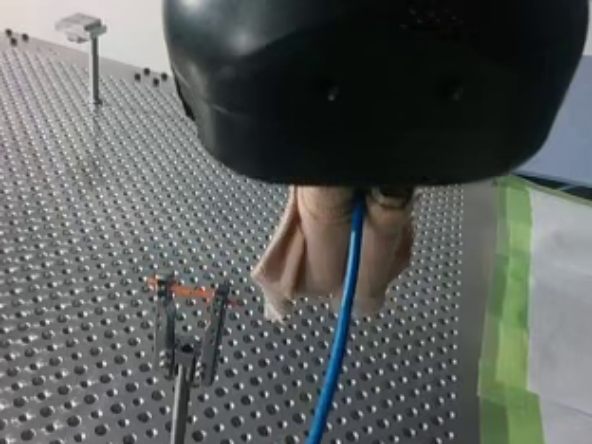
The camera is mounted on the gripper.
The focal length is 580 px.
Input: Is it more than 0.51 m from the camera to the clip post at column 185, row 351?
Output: no
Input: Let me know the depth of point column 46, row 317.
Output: about 0.455 m
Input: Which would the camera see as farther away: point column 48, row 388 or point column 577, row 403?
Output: point column 577, row 403
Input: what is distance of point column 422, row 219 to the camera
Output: about 0.694 m
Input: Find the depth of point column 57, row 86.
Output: about 0.823 m
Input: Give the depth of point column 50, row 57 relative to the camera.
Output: about 0.903 m
